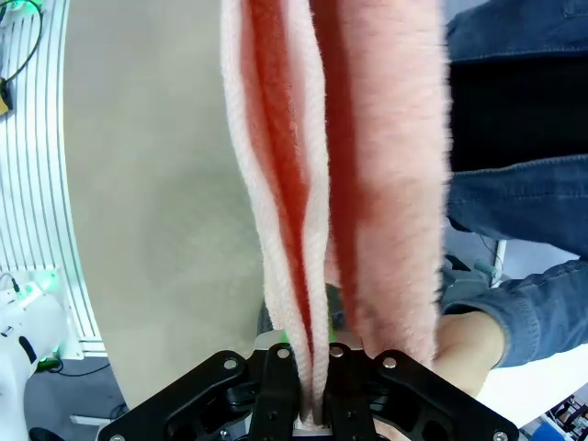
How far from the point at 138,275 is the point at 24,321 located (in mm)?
308

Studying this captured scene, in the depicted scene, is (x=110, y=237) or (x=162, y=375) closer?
(x=110, y=237)

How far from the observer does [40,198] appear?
573 mm

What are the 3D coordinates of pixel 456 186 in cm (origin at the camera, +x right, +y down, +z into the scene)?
(24.8, -6.1, 47.1)

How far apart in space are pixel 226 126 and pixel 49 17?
0.532 meters

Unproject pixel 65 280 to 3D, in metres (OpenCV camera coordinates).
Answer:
(-0.519, 0.123, 0.623)

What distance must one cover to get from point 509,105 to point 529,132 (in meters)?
0.046

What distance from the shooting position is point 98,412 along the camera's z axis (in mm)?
1531

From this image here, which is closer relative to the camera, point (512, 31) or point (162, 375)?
point (512, 31)

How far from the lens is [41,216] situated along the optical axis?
58.1 cm

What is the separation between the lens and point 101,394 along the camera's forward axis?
1509 millimetres

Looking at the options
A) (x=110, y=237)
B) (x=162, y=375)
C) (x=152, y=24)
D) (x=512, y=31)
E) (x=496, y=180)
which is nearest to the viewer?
(x=512, y=31)

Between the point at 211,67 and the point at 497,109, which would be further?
the point at 211,67

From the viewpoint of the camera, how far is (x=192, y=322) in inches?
21.86

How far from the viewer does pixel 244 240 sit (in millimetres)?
538

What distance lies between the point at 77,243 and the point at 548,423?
2.677 meters

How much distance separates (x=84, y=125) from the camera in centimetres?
44.5

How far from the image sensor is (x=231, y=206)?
52.2 cm

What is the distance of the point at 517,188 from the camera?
35.9cm

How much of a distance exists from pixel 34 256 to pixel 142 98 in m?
0.469

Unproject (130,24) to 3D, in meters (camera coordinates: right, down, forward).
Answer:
(-0.264, -0.324, 0.419)

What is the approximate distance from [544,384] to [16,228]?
165.7cm

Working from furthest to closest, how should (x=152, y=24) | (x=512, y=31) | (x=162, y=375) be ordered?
(x=162, y=375) → (x=152, y=24) → (x=512, y=31)
